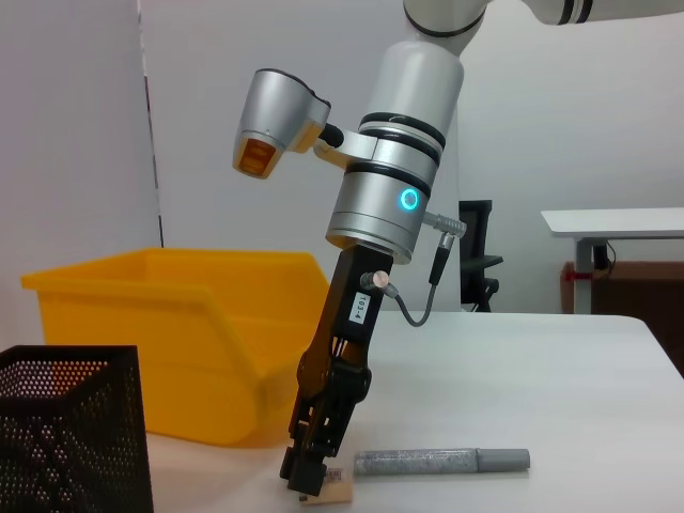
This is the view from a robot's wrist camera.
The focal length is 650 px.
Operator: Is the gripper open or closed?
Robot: The gripper looks closed, or nearly so.
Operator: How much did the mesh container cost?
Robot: I can't tell its price from the photo.
Operator: I'd like the distance from the camera to the spot at (435, 106). Give it in meters. Number only.
Robot: 0.385
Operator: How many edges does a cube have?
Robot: Twelve edges
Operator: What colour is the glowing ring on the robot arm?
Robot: Light blue
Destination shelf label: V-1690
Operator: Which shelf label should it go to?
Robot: It should go to shelf label V-1690.
